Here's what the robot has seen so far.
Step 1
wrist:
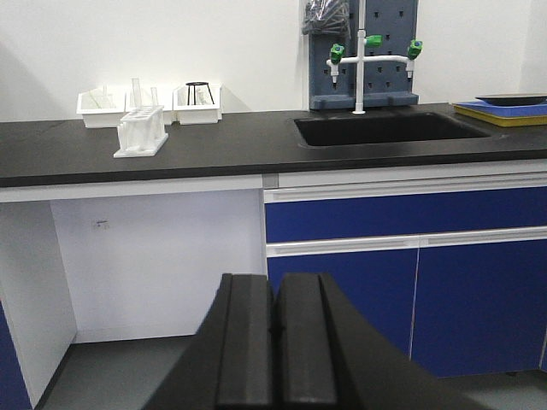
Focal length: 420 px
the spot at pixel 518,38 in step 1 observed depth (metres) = 1.67
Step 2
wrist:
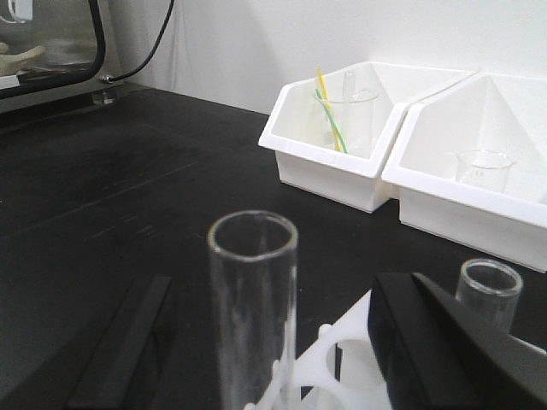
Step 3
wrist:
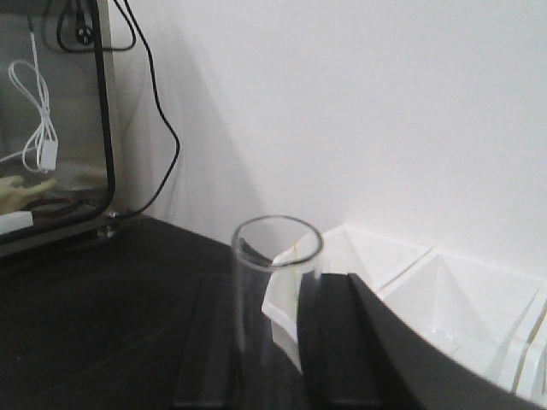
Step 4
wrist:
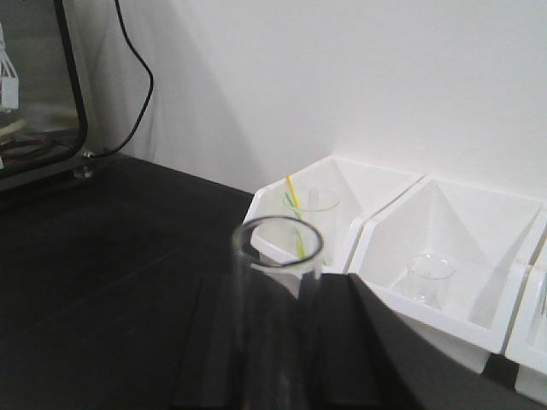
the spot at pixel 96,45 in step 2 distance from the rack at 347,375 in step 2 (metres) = 0.87
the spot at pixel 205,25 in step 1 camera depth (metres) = 1.57
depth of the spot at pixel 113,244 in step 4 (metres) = 0.70
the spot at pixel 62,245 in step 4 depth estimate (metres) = 0.71
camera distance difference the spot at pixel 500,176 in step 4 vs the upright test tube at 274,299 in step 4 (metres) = 0.46
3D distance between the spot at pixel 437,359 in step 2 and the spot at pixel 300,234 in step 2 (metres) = 0.38
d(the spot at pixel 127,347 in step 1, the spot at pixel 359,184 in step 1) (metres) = 1.06
